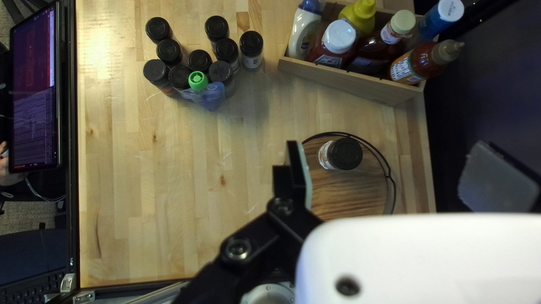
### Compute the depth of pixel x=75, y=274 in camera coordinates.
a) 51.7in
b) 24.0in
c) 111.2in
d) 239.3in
b

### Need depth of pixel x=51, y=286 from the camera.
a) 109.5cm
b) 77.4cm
b

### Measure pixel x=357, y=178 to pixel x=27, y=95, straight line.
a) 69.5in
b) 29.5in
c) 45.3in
b

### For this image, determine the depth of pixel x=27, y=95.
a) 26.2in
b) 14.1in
a

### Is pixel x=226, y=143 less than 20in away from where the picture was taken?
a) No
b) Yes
a

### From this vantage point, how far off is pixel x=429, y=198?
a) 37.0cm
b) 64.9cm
b

